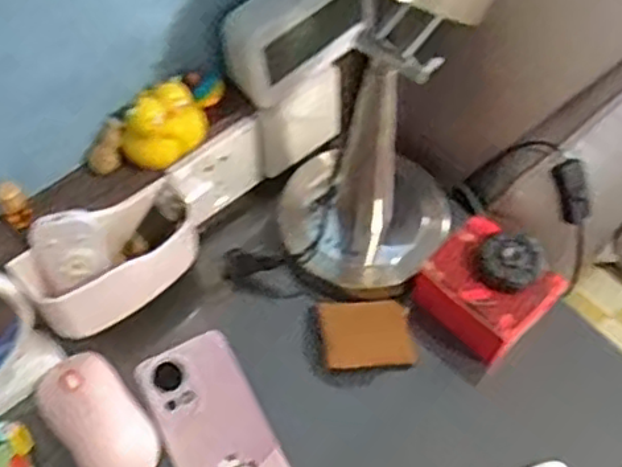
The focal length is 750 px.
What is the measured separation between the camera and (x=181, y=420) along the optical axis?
591 mm

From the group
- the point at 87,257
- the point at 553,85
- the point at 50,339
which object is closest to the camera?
the point at 87,257

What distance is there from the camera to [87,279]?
0.565m

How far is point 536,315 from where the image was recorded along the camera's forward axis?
0.593 m

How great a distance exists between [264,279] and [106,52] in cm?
26.5

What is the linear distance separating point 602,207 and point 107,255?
570mm

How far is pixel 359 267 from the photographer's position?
0.665m

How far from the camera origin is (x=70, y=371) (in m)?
0.596

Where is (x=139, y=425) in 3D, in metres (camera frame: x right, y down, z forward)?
(-0.136, 0.152, 0.591)

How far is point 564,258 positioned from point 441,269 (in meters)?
0.187

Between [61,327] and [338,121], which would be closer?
[61,327]

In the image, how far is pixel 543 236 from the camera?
723 millimetres

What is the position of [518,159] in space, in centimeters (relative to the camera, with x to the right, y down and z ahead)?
(19.5, -7.0, 71.6)

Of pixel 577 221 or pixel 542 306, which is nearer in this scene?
pixel 542 306

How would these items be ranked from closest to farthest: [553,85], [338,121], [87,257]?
[87,257] → [338,121] → [553,85]

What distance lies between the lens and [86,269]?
55.5 centimetres

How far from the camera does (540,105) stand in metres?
1.224

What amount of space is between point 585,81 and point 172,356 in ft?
2.912

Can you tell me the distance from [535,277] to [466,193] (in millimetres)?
138

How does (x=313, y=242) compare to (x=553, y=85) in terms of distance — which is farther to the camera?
(x=553, y=85)

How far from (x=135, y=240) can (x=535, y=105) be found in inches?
32.61

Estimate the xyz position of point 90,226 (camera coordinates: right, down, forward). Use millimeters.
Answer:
(-157, -5, 528)

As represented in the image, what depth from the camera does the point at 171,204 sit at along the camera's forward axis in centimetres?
59.1
